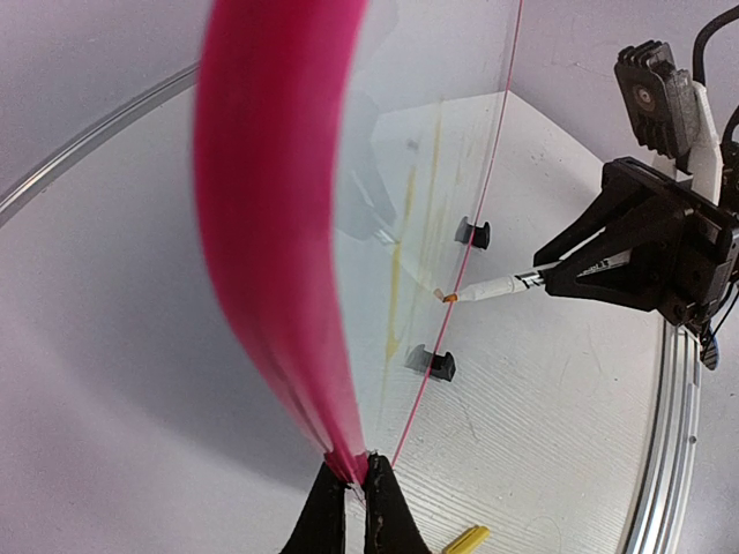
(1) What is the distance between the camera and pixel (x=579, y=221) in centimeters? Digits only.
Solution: 18.7
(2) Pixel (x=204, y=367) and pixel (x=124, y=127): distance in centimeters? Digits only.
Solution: 29.2
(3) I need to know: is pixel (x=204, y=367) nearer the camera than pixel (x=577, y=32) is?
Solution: yes
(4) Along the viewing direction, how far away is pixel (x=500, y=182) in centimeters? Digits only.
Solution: 47.3
